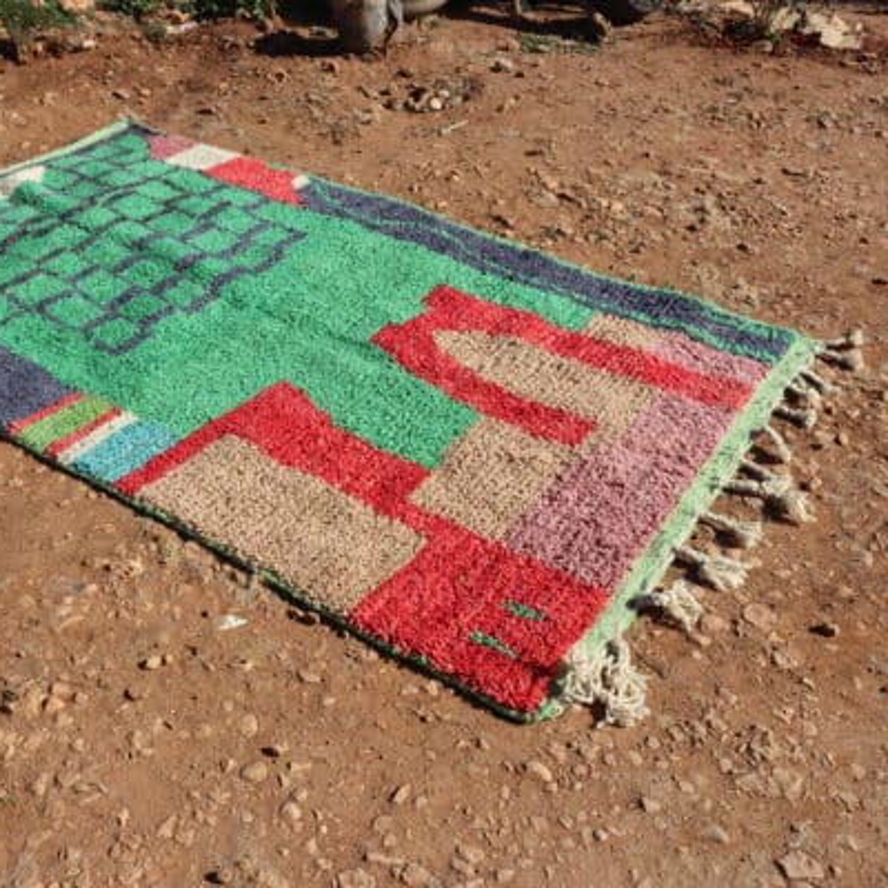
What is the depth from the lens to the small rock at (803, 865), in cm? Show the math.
Opposite edges: (783, 854), (822, 879)
Physical span across the view ≈ 9.8 cm
Span in pixels = √((822 - 783)² + (879 - 854)²) = 46 px
Focal length ≈ 1100 px
Distance = focal length · physical span / span in pixels = 1100 · 9.8 / 46 = 234.3 cm
